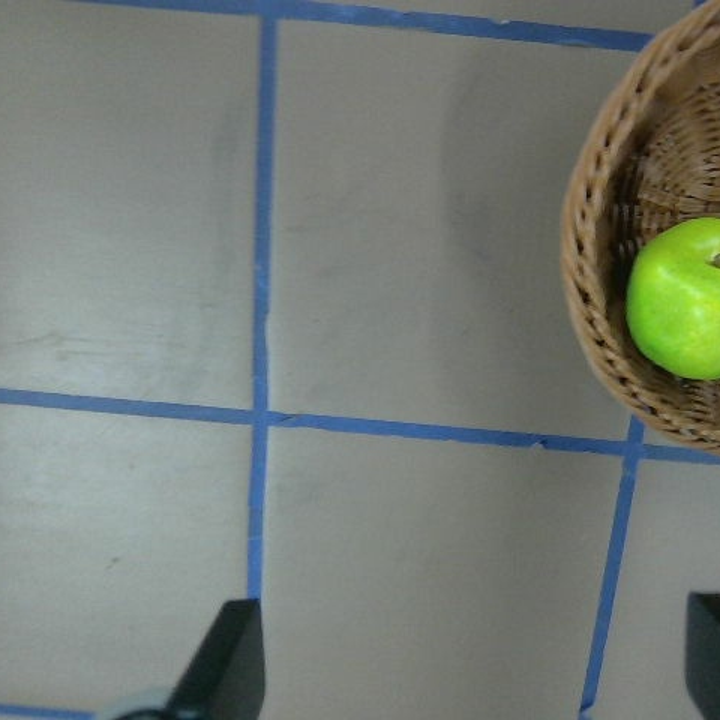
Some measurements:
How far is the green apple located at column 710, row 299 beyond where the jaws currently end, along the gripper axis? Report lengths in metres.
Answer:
0.181 m
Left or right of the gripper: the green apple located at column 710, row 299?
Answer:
right
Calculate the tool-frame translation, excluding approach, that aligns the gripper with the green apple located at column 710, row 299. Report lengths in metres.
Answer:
0.126 m to the right, 0.067 m up
